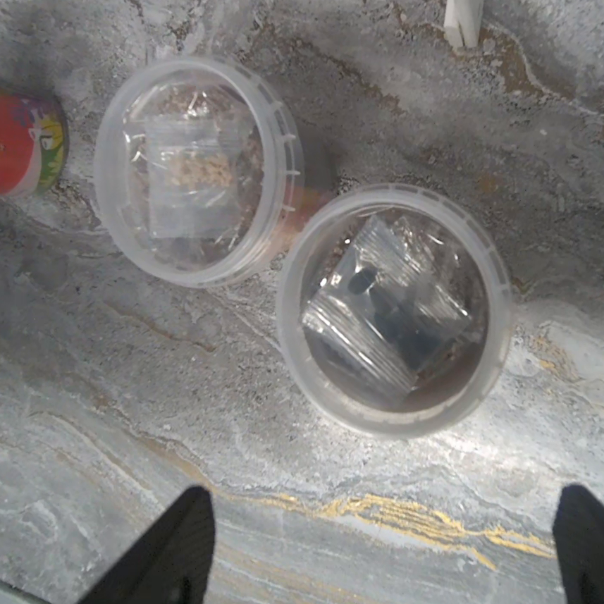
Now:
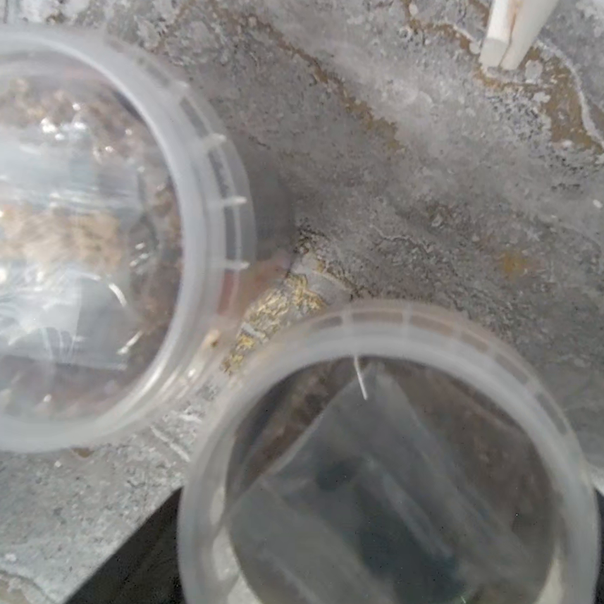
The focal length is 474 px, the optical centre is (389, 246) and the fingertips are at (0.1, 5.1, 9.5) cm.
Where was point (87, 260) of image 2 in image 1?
[214, 181]
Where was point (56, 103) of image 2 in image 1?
[193, 98]
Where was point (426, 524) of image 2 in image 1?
[415, 307]
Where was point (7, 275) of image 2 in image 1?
[174, 196]
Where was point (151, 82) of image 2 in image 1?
[242, 76]
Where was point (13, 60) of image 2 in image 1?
[171, 77]
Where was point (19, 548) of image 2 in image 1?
[172, 420]
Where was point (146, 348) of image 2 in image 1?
[246, 223]
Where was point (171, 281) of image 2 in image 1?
[259, 190]
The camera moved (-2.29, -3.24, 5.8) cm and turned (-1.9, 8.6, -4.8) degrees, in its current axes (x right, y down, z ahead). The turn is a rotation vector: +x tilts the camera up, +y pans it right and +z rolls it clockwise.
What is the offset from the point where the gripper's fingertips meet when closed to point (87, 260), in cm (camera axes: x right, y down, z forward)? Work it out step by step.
Match in image 1: (214, 181)
Lens distortion: small, but non-square pixels can throw off triangulation
Estimated depth ~ 8.3 cm
Right of the camera = (x - centre x) * depth / focal length = (87 - 389) * 8.3 / 474 = -5.3 cm
Down from the camera = (y - centre y) * depth / focal length = (260 - 246) * 8.3 / 474 = 0.2 cm
Offset = (right, down, depth) - fingertips = (-5.3, 0.2, 8.3) - (0.1, 5.1, 9.5) = (-5.4, -4.9, -1.2) cm
Between the fingers? no
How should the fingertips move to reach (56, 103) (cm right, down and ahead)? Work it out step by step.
Match in image 1: (193, 98)
Lens distortion: small
Without the rotation = (193, 98) rotated by (1.9, -8.6, 4.8) degrees = (116, 48)
Shift in x = 116 - 56 = 60 px
Pixels from centre = 116 - 389 = -273 px
Depth = (focal length * move right - pixels from centre * move ahead) / shift = (474 * (-2.29) - (-273) * 5.8) / 60 = (-1085.46 - (-1583.4)) / 60 = 497.94 / 60 = 8.3 cm
Right of the camera ~ -5.8 cm
Down from the camera ~ -2.3 cm
Offset = (right, down, depth) - fingertips = (-5.8, -2.3, 8.3) - (0.1, 5.1, 9.5) = (-5.9, -7.4, -1.2) cm
Between the fingers? no
